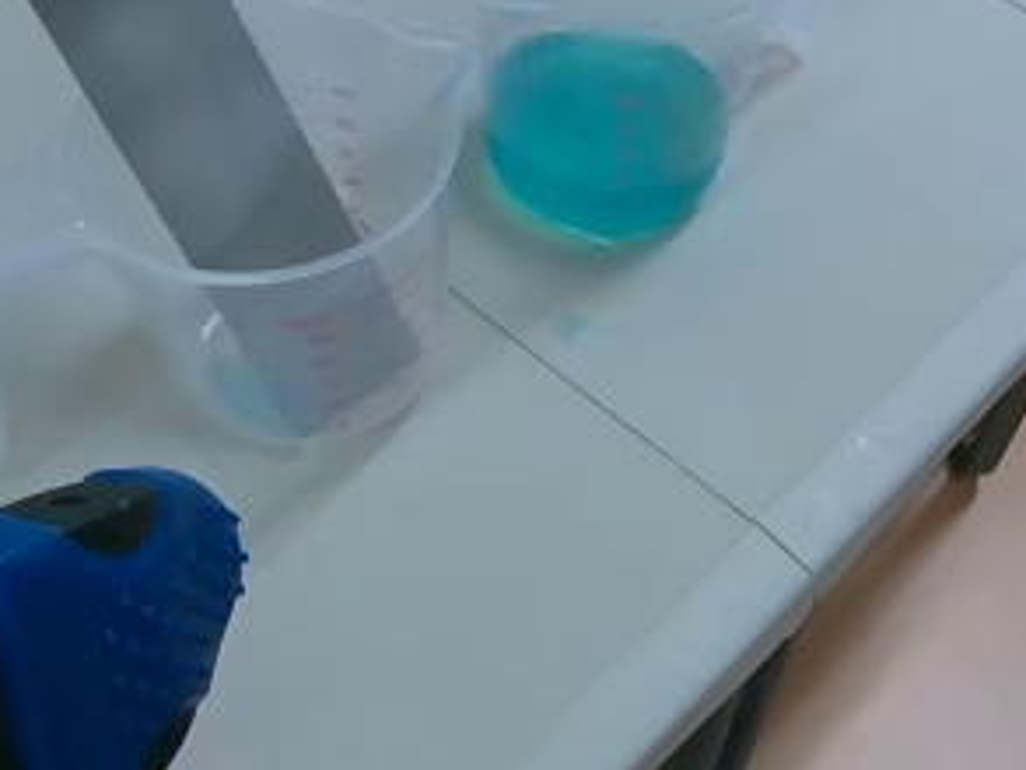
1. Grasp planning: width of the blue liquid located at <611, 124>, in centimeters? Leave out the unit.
7.5
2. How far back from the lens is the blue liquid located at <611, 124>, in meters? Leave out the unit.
0.405
